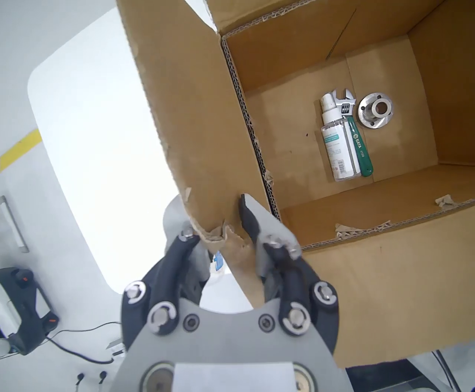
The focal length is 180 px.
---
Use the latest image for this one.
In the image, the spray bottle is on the right.
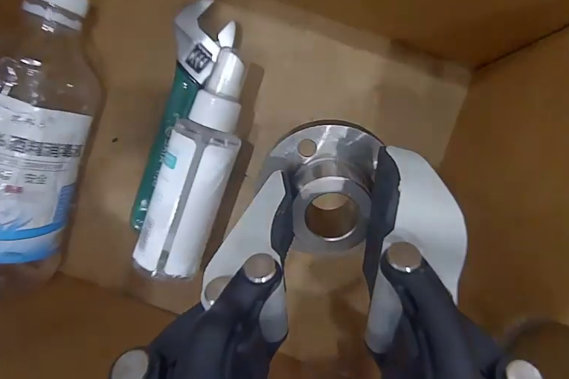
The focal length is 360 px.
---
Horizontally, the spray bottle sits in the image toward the left.
